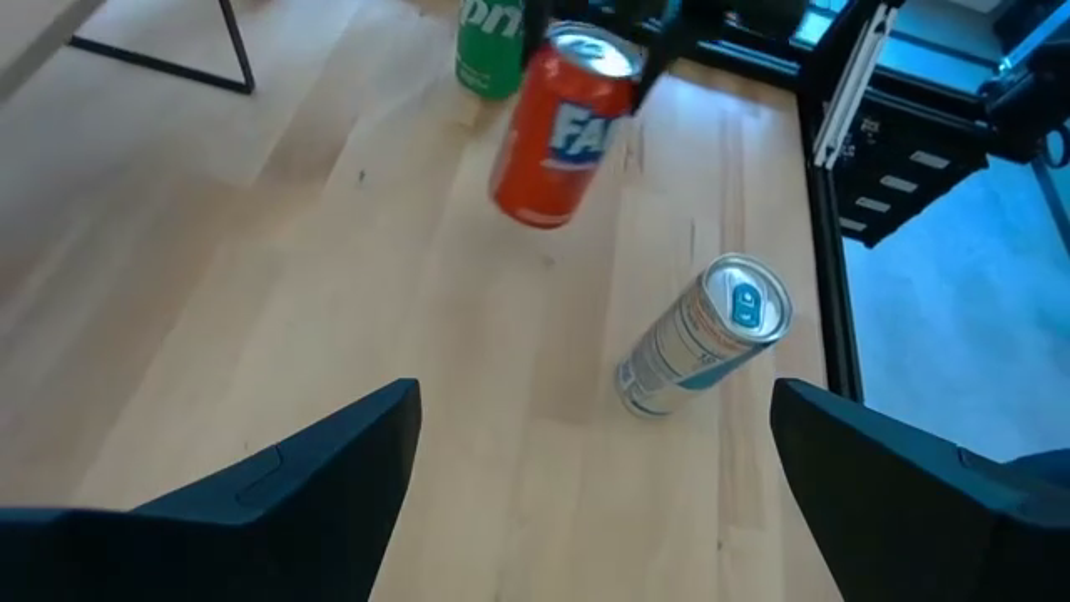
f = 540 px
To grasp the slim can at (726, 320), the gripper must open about 5 centimeters.
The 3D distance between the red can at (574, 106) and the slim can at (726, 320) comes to 15 centimeters.
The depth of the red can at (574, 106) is 31 centimeters.
